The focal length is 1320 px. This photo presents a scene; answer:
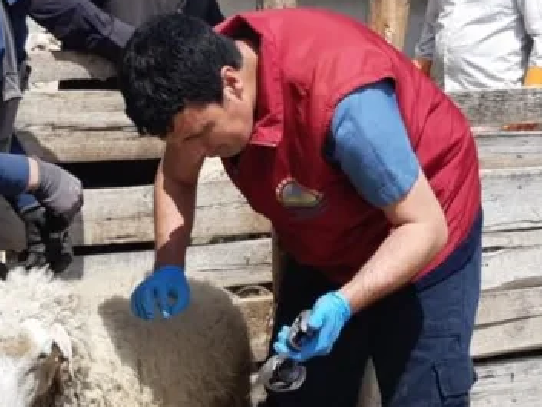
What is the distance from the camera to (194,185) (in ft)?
13.3

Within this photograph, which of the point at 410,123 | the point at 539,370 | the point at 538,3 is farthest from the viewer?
the point at 538,3

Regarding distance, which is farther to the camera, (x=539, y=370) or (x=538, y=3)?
(x=538, y=3)

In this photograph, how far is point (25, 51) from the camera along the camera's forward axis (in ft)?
13.4

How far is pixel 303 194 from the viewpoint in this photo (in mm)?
3576

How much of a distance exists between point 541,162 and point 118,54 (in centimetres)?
159

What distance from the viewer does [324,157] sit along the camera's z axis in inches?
136

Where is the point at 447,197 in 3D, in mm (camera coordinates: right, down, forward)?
(479, -17, 3671)

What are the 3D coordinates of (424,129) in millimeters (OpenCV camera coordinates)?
(412, -199, 3629)

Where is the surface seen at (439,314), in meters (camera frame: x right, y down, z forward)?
(0.47, 0.31, 3.73)

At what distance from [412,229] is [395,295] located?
0.48 m

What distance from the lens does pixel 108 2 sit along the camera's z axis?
4.88 meters

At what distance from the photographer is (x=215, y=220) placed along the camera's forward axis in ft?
15.8

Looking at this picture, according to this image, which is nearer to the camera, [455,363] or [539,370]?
[455,363]

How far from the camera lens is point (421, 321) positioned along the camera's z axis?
12.2 ft

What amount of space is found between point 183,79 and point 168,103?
0.23ft

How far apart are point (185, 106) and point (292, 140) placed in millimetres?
358

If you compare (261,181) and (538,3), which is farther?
(538,3)

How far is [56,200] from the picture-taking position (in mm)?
4010

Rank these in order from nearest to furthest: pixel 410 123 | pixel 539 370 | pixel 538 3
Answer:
pixel 410 123
pixel 539 370
pixel 538 3

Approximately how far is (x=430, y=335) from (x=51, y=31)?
6.05ft

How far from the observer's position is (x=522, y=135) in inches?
192

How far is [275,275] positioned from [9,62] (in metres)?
1.41
